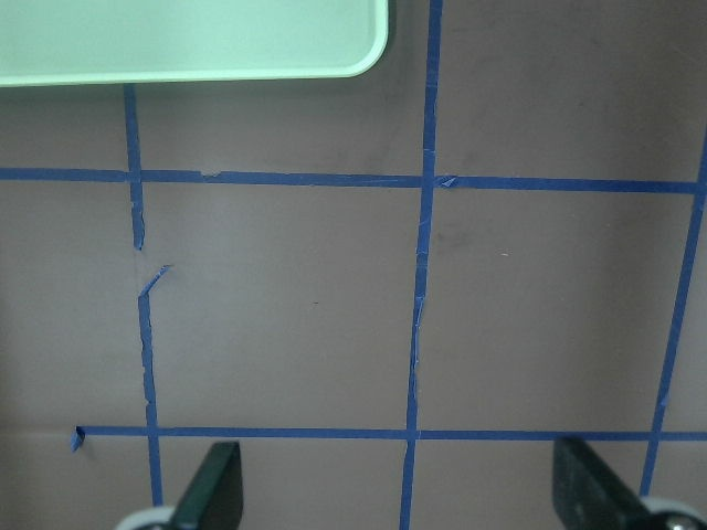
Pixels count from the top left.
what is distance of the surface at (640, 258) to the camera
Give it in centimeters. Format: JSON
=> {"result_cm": 45.2}
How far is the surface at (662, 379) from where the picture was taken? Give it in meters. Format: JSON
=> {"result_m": 0.481}
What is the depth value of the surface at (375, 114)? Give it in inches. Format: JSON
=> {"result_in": 16.4}
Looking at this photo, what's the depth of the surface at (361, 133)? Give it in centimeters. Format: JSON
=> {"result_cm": 42.0}
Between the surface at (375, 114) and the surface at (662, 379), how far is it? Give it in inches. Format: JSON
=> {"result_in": 14.3}
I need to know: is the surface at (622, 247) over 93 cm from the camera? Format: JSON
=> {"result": false}
